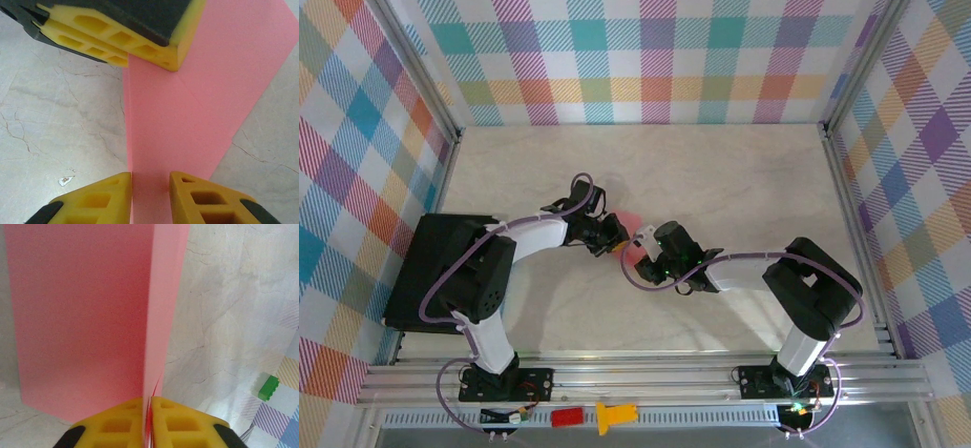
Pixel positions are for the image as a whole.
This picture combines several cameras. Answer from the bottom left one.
longest dimension the small green block at (268, 387) 2.8 inches
Please estimate how far the paper at (79, 317) lies from the small green block at (268, 387). 21.0 inches
Which has the larger depth value, the small green block at (268, 387) or the paper at (79, 317)? The small green block
